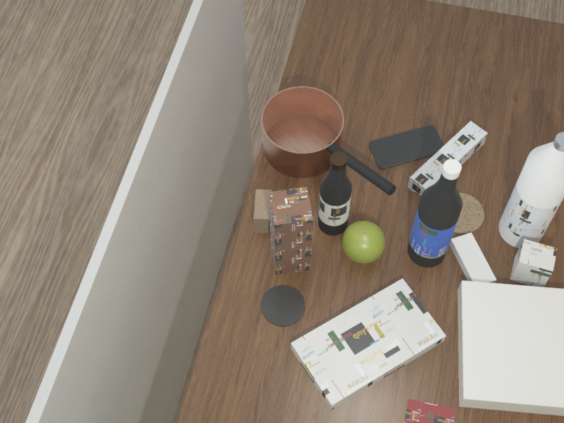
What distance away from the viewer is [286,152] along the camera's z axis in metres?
1.691

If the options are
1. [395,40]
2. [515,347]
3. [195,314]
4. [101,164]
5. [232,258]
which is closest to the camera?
[515,347]

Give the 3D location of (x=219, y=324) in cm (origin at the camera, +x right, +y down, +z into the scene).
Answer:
(-11.8, 21.4, 159.9)

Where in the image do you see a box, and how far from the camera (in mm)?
(261, 211), 1658 mm

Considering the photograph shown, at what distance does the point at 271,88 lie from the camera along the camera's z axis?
2.982m

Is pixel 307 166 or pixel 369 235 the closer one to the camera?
pixel 369 235

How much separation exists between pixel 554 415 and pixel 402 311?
32.4cm

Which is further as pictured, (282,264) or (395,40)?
(395,40)

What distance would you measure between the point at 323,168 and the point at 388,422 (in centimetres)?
53.9

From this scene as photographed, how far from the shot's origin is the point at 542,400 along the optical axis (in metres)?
1.476

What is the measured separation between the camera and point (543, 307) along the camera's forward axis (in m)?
1.565

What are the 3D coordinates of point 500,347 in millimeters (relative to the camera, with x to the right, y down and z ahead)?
(395, 246, 1525)

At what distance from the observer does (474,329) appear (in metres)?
1.543

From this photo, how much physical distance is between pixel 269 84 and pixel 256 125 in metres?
0.186

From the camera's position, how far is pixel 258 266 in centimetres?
166.1

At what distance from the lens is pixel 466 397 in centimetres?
147.9

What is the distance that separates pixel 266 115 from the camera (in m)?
1.765

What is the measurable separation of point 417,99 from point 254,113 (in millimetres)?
1136
